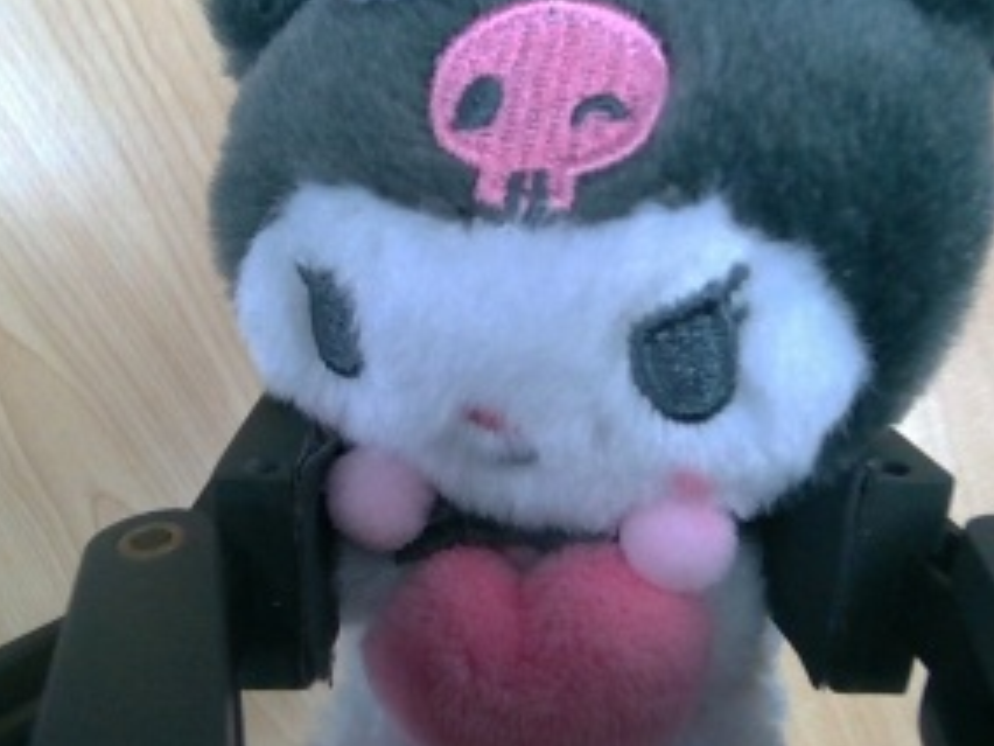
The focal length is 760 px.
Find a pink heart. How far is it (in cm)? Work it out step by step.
Position in the image: (540, 663)
Endpoints: (365, 660), (705, 660)
Size in pixels = 705 - 365 = 340 px
True size ≈ 3.3 cm
Depth = focal length × true size / size in pixels = 760 × 3.3 / 340 = 7.4 cm
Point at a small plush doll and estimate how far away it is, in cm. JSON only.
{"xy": [607, 190], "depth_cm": 6.2}
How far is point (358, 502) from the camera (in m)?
0.08
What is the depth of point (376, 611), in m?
0.08
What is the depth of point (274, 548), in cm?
7.3
